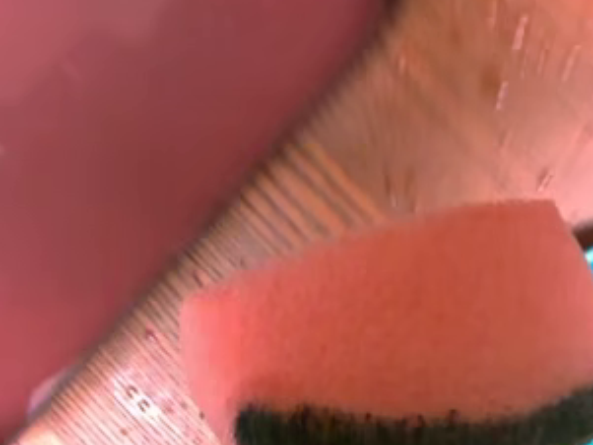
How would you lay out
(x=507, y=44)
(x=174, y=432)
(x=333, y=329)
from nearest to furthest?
(x=333, y=329)
(x=507, y=44)
(x=174, y=432)

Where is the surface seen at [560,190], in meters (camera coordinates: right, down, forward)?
(0.089, -0.011, 0.207)

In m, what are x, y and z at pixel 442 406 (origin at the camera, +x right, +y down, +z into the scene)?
(0.015, 0.019, 0.066)

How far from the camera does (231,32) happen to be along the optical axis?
0.220 metres

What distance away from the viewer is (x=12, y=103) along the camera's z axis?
0.797ft

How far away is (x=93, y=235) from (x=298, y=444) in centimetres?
19.1

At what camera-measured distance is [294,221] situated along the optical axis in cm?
23.0

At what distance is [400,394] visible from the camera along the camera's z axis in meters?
0.066

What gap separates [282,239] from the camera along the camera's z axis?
9.12 inches

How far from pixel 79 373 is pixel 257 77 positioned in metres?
0.135

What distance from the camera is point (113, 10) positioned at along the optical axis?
0.751 feet

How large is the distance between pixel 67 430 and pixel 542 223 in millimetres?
240

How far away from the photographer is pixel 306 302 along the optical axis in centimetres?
7.1

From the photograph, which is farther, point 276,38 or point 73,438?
point 73,438

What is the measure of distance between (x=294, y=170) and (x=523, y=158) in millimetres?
78

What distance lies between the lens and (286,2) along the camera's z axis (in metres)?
0.214

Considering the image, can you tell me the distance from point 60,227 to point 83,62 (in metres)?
0.060

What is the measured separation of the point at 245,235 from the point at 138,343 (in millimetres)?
61

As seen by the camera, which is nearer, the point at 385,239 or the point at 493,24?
the point at 385,239

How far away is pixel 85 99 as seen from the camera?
23.6cm

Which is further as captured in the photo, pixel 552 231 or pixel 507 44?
pixel 507 44

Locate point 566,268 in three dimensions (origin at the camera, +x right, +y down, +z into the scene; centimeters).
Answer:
(3.2, 0.6, 7.3)

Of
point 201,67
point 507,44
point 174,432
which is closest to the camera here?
point 507,44
